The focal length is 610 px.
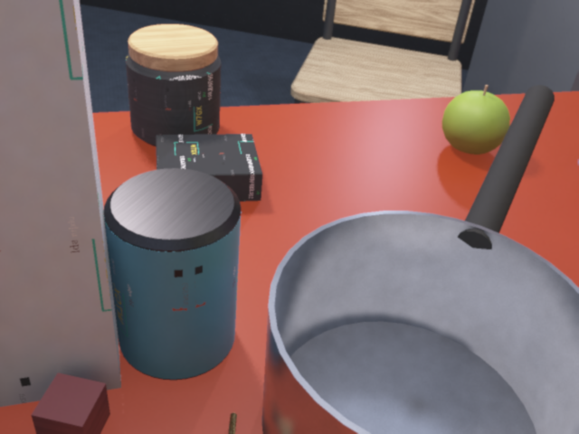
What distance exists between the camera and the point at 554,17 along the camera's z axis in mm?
2034

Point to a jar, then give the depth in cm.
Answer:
(173, 81), 53.7 cm

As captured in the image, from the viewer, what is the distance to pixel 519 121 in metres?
0.438

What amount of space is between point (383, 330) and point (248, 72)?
243.0 centimetres

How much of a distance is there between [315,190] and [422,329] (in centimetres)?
17.9

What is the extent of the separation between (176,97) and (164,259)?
271 millimetres

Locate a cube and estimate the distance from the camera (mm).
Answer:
(72,407), 320 mm

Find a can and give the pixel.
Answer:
(174, 270)

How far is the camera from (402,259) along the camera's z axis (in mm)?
390

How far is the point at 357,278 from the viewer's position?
39.3 cm

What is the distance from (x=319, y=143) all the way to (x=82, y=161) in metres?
0.374

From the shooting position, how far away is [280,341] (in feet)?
0.918

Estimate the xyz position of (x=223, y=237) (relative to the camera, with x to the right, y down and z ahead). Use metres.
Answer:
(-0.035, 0.011, 0.319)

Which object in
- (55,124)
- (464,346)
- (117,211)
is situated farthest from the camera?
(464,346)

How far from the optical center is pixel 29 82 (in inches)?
9.49

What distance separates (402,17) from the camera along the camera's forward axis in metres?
1.785

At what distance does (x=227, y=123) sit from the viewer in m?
0.635

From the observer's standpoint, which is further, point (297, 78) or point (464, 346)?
point (297, 78)

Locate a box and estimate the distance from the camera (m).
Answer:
(215, 159), 0.523 m

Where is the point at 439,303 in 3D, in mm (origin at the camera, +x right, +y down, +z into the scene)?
(99, 57, 403)

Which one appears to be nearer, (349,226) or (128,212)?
(128,212)
